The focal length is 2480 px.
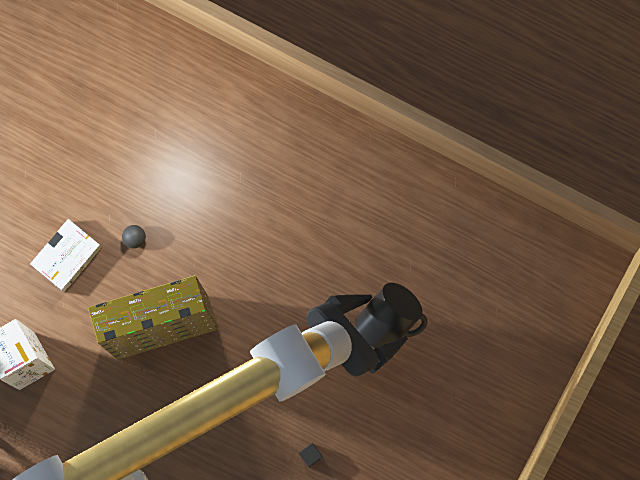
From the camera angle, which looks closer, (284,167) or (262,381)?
(262,381)

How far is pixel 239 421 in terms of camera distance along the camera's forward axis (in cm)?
413.1

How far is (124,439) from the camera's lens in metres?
3.56

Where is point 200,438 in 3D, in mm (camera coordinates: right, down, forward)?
(-199, 331, 4129)

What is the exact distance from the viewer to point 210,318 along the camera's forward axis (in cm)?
398.0

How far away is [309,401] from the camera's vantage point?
4.13 metres

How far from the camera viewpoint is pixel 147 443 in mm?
3566

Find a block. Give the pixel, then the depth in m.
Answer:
(310, 455), 4.091 m

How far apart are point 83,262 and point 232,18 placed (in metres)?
0.48

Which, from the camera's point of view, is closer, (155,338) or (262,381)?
(262,381)

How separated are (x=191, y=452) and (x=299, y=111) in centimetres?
60.4

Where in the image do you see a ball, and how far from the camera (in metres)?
(133, 236), 4.139 metres

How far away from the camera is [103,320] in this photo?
12.709 ft

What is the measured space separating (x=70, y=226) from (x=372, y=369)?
645mm

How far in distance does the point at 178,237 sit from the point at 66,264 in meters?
0.19

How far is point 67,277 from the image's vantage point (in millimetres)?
4138

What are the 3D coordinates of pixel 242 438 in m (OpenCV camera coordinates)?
(-0.129, 0.331, 4.127)

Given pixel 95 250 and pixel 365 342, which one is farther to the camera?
pixel 95 250

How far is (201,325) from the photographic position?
4.03 metres
